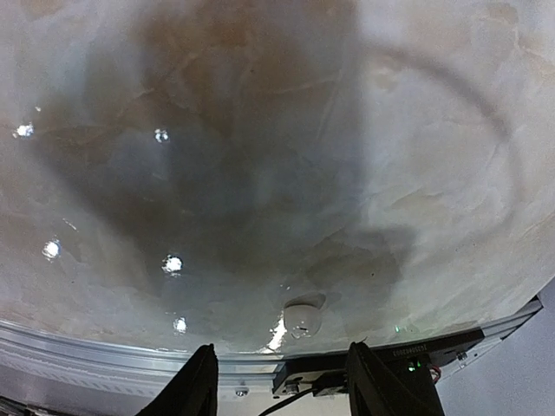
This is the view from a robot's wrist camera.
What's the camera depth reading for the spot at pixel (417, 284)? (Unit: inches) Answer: ~5.4 inches
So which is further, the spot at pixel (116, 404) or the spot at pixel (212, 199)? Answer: The spot at pixel (116, 404)
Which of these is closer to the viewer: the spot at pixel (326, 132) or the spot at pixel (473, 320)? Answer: The spot at pixel (326, 132)
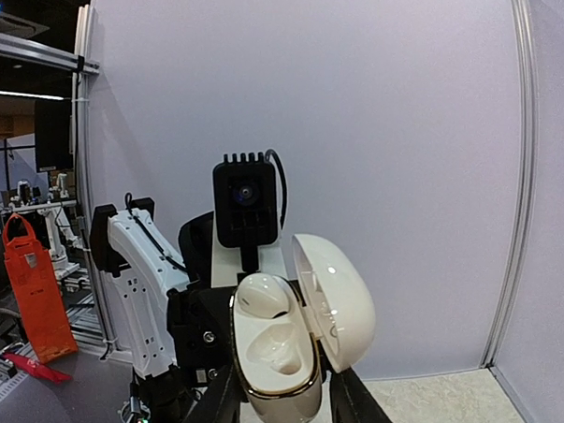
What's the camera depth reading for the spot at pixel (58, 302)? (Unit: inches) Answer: ~25.8 inches
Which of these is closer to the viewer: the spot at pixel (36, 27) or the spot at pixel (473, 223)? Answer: The spot at pixel (473, 223)
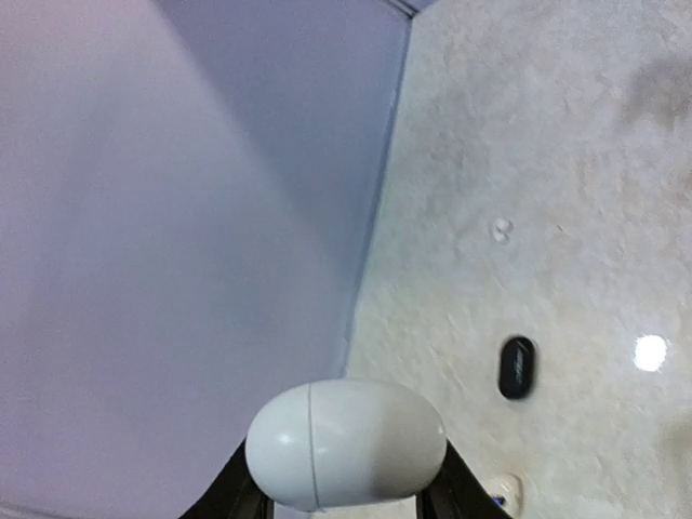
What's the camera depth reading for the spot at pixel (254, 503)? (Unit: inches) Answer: ~2.7 inches
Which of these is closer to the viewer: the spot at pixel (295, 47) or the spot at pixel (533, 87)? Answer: The spot at pixel (533, 87)
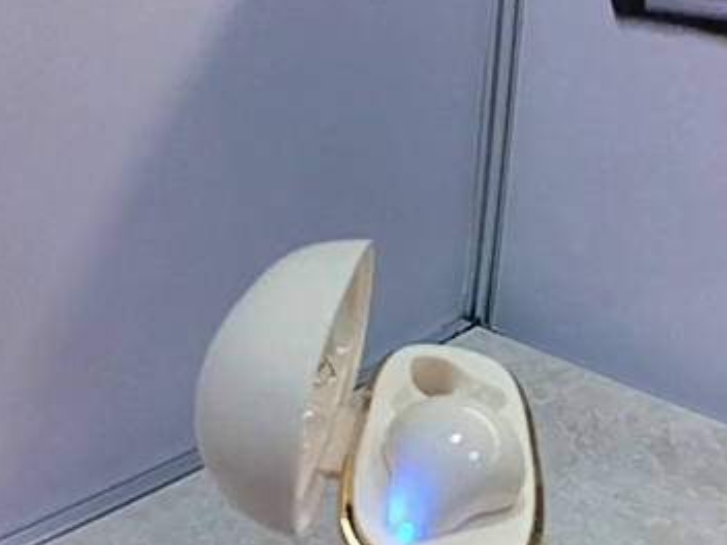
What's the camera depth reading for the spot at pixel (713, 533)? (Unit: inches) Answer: ~21.0 inches
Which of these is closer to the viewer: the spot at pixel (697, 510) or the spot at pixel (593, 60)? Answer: The spot at pixel (697, 510)
